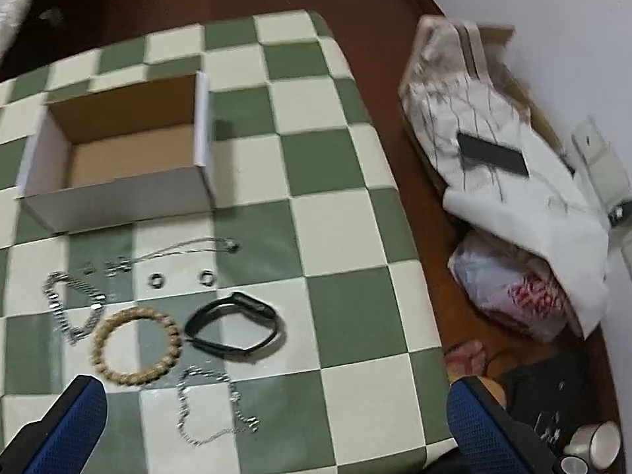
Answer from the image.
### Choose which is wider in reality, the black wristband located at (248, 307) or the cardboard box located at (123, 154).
cardboard box

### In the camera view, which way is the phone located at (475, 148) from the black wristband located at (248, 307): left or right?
right

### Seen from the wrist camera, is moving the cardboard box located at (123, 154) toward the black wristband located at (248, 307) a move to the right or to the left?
right

